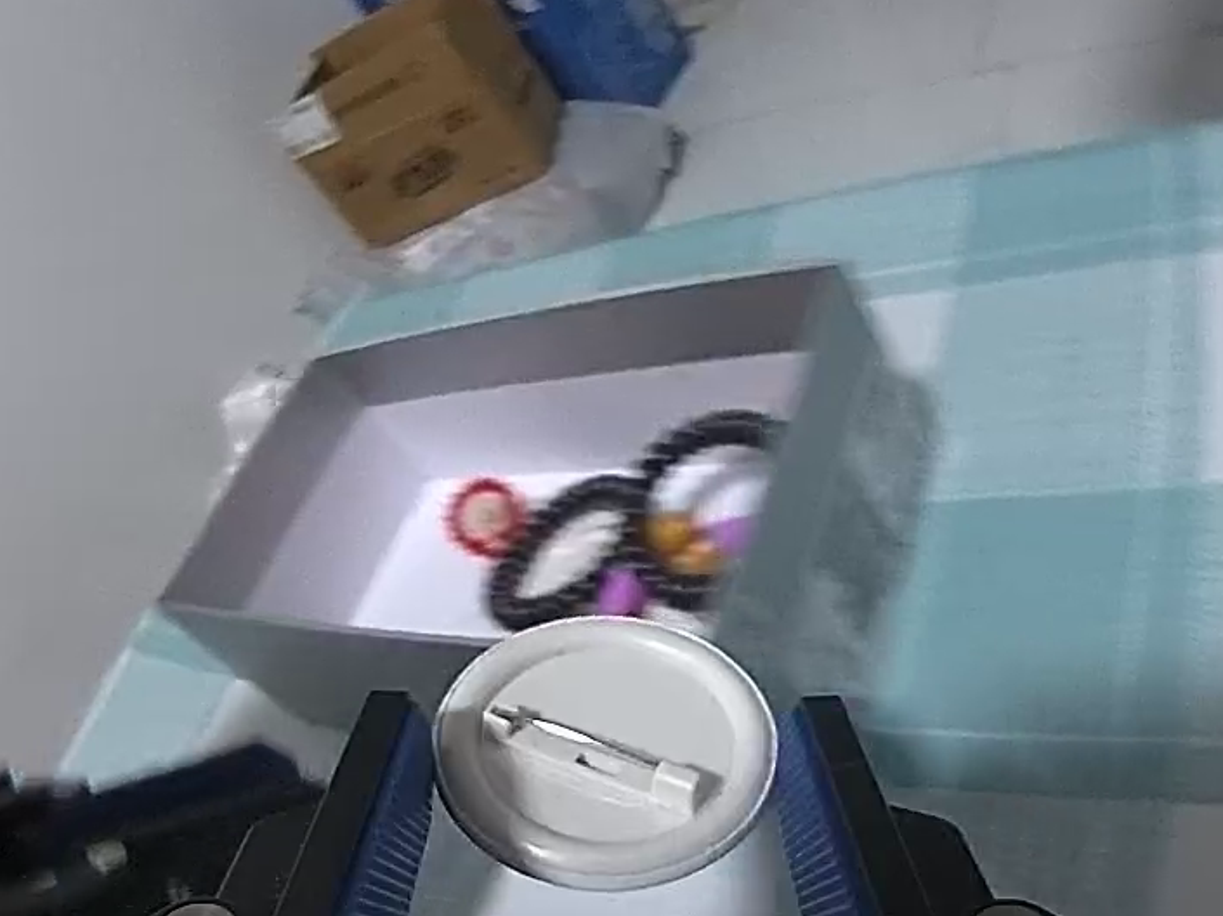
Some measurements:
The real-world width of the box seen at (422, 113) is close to 29 centimetres.
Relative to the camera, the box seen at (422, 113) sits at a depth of 114 centimetres.
